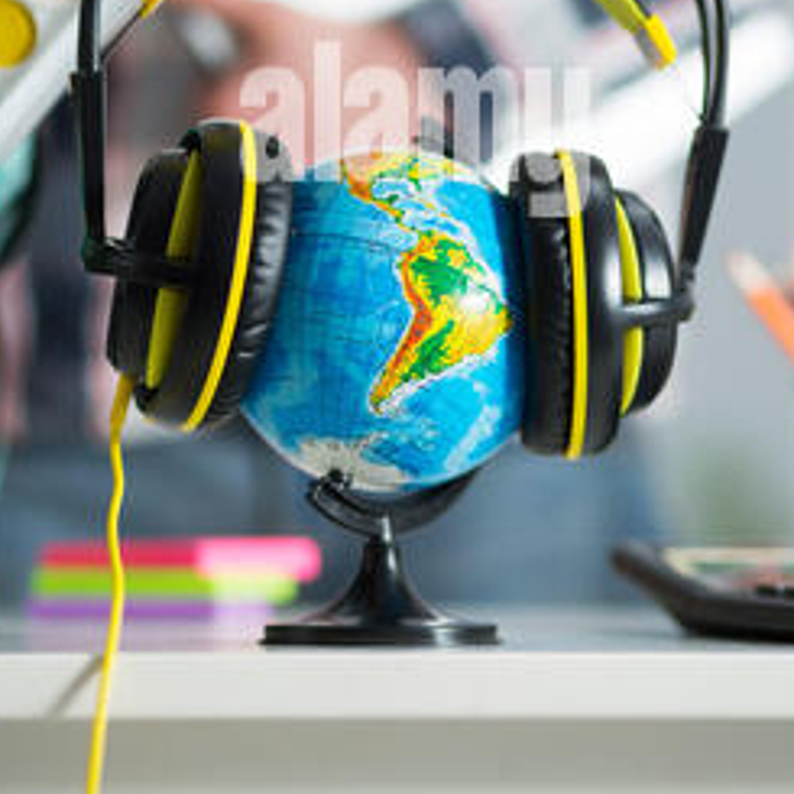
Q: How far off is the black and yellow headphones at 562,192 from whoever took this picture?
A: 66.8cm
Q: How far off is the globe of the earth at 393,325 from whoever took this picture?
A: 66.3cm
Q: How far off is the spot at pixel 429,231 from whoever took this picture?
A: 67.1cm
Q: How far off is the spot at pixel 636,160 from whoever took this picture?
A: 108.0cm
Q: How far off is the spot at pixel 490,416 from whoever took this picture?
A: 67.2cm
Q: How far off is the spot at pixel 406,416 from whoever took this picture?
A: 66.6cm
